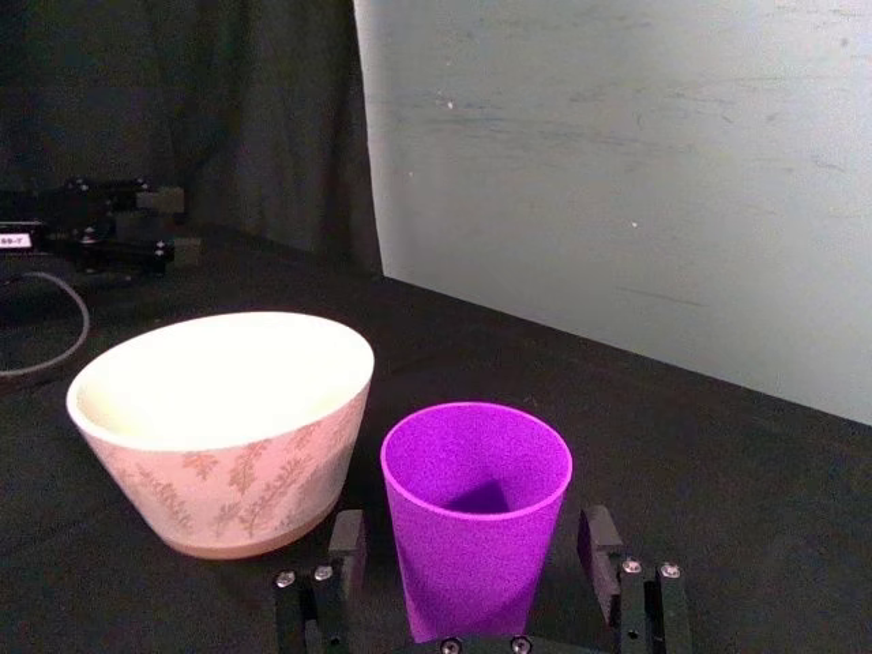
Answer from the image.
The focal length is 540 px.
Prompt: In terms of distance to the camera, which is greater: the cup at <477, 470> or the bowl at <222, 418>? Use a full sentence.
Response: Of the cup at <477, 470> and the bowl at <222, 418>, the more remote from the camera is the bowl.

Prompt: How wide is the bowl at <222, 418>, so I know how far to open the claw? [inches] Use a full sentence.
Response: A grasp on the bowl at <222, 418> requires a jaw opening of about 4.1 inches.

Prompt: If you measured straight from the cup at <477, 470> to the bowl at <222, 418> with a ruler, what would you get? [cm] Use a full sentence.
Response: The bowl at <222, 418> lies at a distance from the cup at <477, 470> of about 16.2 centimetres.

